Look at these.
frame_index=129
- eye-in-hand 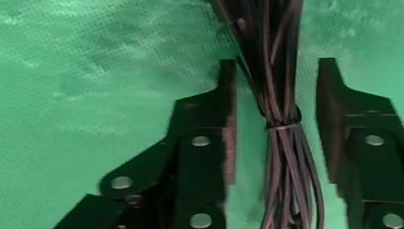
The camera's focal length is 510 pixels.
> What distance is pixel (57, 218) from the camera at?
About 18.7 centimetres
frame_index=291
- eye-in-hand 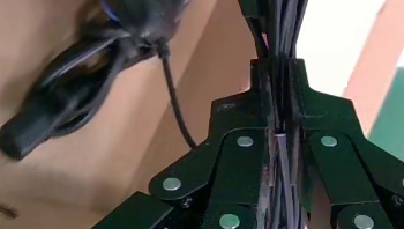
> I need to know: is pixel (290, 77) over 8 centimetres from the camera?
Yes
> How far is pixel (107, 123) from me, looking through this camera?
About 29.2 centimetres
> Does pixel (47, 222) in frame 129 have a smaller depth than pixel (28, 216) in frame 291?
Yes
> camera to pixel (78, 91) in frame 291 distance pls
About 26.7 centimetres
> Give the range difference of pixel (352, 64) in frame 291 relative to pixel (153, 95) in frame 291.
About 10.5 centimetres
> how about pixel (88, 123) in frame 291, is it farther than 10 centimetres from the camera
Yes
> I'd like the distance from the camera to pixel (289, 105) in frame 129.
About 15.0 centimetres
